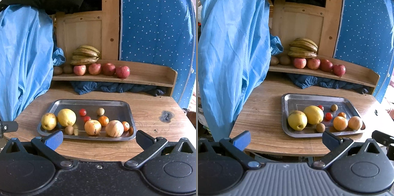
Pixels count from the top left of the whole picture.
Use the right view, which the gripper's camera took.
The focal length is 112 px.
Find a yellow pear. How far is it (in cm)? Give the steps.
Pixel: (297, 122)
Endpoints: (288, 114), (305, 126)
Size in the image = √((305 - 288)² + (126 - 114)²) = 21 px
Actual size ≈ 5.4 cm
Depth = focal length · actual size / size in the image = 112 · 5.4 / 21 = 28.8 cm
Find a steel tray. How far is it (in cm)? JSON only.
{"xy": [285, 104], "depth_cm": 38.0}
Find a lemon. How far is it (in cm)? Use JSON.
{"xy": [313, 115], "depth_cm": 30.0}
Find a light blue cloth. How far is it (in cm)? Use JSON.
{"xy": [231, 60], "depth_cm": 26.7}
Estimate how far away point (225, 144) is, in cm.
7.7
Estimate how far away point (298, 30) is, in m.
0.478
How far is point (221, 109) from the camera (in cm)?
29.3
